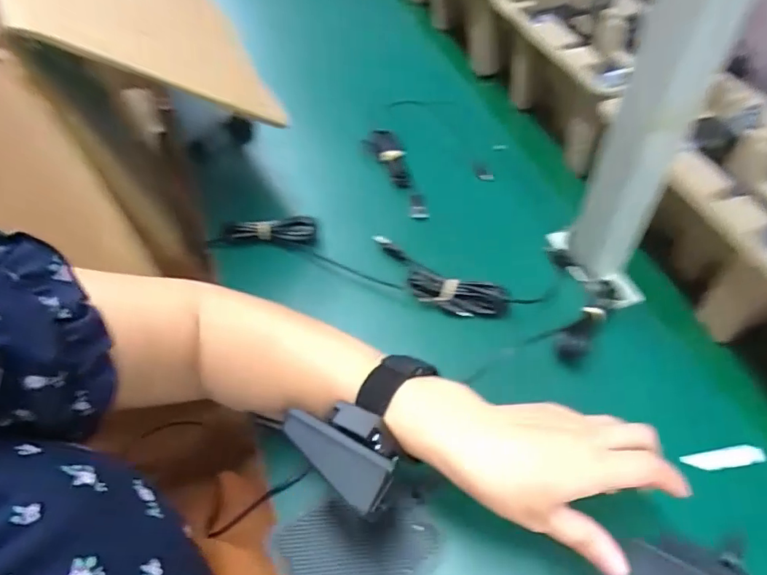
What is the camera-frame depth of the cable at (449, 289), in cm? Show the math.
Edges: (375, 243), (511, 300)
Physical size across the line of sight ≈ 13.1 cm
Size in the image = √((511 - 375)² + (300 - 243)²) = 147 px
Focal length ≈ 500 px
Distance = focal length · physical size / size in the image = 500 · 13.1 / 147 = 44.6 cm
